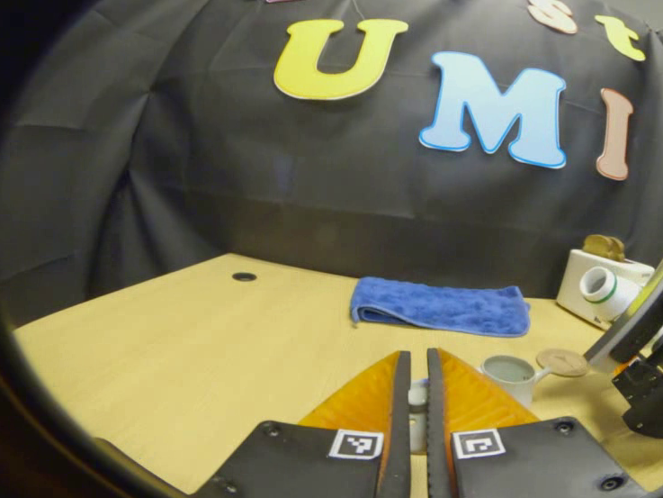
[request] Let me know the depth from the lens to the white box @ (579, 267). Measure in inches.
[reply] Around 20.0 inches.
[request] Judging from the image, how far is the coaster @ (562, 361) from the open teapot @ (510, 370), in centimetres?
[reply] Around 19.6 centimetres.
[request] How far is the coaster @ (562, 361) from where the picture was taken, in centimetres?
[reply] Around 32.0 centimetres.
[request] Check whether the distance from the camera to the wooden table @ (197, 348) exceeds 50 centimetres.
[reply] No.
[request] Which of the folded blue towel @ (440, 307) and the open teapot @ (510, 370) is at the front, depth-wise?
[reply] The open teapot.
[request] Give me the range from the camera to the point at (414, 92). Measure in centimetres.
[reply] Around 62.2 centimetres.
